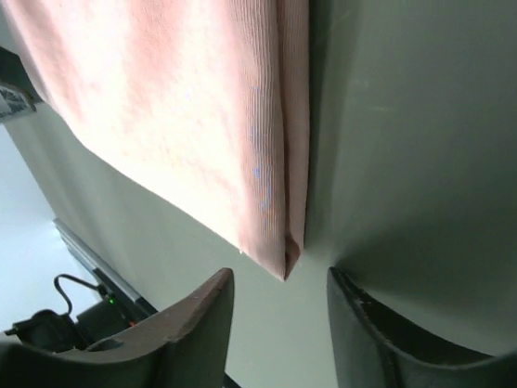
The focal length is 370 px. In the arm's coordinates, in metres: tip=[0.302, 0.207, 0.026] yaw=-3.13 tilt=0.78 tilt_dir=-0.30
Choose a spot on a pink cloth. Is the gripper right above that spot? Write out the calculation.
Pink cloth: at (185, 92)
Where the gripper would land: (280, 275)
Error right in the picture ≈ -0.043 m
Error up in the picture ≈ 0.066 m
Picture right, in the arm's axes = (cos(yaw), sin(yaw)) = (cos(-3.13), sin(-3.13)) = (-1.000, -0.012)
Picture up, in the arm's axes = (-sin(yaw), cos(yaw)) = (0.012, -1.000)
Move = error right * picture right + error up * picture up = -0.043 * (-1.000, -0.012) + 0.066 * (0.012, -1.000) = (0.044, -0.065) m
New position = tip + move = (0.302, 0.207) + (0.044, -0.065) = (0.346, 0.142) m
Length of the move = sqrt(0.044^2 + (-0.065)^2) = 0.078 m
Lined up (within 0.02 m)? 0.078 >= 0.02, so no
